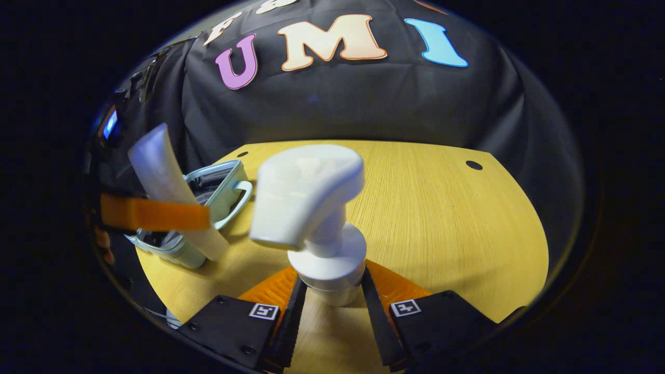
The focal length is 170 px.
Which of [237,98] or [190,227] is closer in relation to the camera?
[190,227]

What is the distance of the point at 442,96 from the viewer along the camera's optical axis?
37.0 cm

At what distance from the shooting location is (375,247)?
0.723 feet

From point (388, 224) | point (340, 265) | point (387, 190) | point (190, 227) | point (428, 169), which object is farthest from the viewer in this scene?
point (428, 169)

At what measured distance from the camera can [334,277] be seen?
0.261 feet

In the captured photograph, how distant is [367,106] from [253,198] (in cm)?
48.2

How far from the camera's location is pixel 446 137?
46.9cm

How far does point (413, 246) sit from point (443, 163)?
1.048 feet

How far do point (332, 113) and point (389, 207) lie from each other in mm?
459

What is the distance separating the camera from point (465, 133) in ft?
1.387

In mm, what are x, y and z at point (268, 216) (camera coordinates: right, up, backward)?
(-22, -9, -54)

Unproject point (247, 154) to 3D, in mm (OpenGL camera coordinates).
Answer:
(-380, 201, -669)

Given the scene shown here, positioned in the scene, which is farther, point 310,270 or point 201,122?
point 201,122

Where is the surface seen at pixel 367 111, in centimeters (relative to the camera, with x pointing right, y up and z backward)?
(12.4, 32.2, -50.8)

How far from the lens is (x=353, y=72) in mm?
414

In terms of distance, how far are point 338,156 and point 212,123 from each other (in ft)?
3.561

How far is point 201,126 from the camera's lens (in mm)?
759

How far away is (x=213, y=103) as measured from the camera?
62.0cm

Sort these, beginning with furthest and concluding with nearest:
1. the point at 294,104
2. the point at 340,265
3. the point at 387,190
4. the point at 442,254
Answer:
1. the point at 294,104
2. the point at 387,190
3. the point at 442,254
4. the point at 340,265

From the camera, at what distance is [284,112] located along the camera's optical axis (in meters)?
0.591

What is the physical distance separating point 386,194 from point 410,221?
0.278 feet

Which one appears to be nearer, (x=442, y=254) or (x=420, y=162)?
(x=442, y=254)

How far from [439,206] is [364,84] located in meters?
0.481
